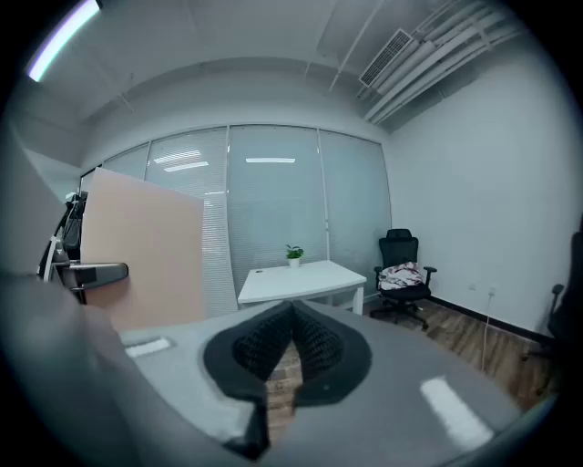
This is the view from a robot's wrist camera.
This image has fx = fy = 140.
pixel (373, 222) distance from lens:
1.71 m
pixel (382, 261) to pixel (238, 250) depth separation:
0.39 m
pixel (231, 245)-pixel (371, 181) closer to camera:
Pixel (231, 245)
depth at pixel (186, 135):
1.20 m
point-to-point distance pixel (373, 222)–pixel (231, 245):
1.80 m
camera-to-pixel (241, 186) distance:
1.36 m
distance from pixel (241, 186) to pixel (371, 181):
1.68 m
